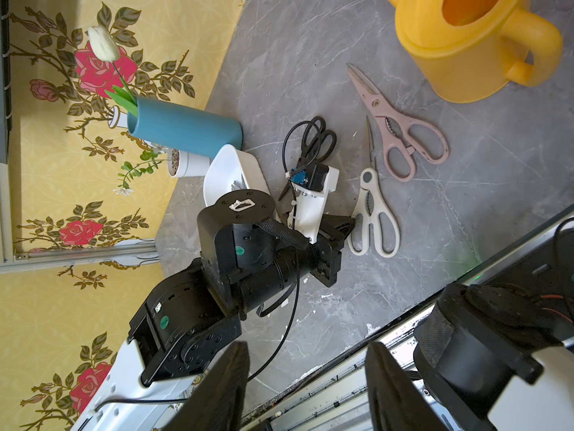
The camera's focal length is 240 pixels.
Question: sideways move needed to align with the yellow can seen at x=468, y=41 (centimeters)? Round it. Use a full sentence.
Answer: The lateral shift required before the jaws line up with the yellow can seen at x=468, y=41 is 13 centimeters right.

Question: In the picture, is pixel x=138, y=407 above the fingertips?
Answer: No.

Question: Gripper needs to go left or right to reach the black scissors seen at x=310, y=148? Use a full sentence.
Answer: To grasp the black scissors seen at x=310, y=148, the jaws have to slide right.

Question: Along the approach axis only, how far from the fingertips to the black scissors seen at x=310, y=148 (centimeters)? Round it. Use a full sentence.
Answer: Measured along the approach axis, the fingertips are short of the black scissors seen at x=310, y=148 by 37 centimeters.

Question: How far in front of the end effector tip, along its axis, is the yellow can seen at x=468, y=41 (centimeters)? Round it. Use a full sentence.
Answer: Along where the gripper points, the separation between its tips and the yellow can seen at x=468, y=41 is 16 centimeters.

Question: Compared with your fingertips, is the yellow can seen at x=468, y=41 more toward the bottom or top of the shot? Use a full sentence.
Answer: The yellow can seen at x=468, y=41 is closer to the top edge than the fingertips.

